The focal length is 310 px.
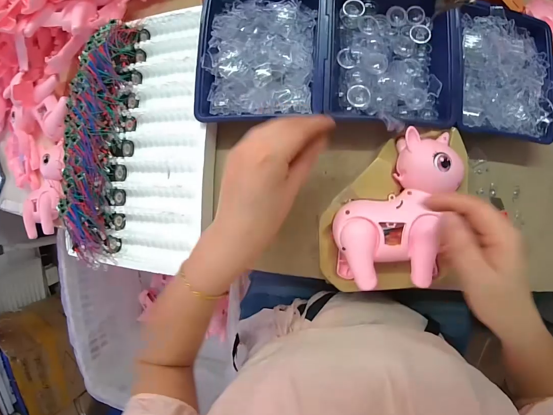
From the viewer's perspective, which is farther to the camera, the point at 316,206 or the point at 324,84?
the point at 316,206

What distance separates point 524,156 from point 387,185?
0.23 meters

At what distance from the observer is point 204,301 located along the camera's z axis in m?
0.27

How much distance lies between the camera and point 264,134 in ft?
0.78

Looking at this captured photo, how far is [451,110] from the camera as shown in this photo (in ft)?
0.92

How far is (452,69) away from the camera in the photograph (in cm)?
27.1

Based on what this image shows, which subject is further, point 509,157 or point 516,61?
point 509,157

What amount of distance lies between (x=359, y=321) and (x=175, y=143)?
32.6 centimetres

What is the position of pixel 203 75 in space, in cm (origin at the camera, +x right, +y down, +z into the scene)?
(-8.7, -14.8, 32.6)

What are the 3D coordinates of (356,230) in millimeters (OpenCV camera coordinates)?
(73, 21, 280)

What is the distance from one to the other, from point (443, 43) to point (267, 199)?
26.3 centimetres

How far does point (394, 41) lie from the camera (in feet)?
1.00

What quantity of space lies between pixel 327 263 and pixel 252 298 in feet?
0.66

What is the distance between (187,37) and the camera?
0.37 m

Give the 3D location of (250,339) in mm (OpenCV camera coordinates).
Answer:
(-46, 204, 456)

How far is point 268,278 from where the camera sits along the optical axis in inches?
18.83

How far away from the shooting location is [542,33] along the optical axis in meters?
0.23

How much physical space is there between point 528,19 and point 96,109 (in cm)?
57.5

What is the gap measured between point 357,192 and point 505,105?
0.703 ft

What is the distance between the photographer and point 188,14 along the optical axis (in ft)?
1.14
